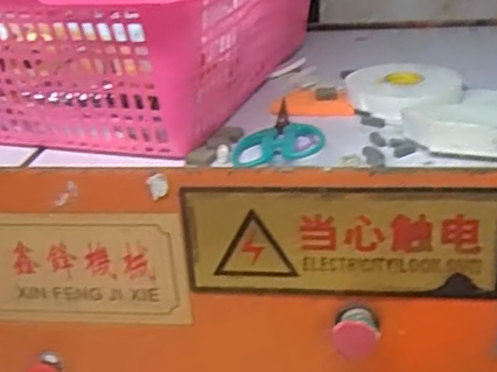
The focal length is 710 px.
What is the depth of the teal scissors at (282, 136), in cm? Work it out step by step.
Edges: (229, 162), (287, 108)
Physical size across the line of sight ≈ 7.9 cm
Apparent size = √((287 - 229)² + (162 - 108)²) = 79 px
Depth = focal length · physical size / apparent size = 710 · 7.9 / 79 = 71.0 cm
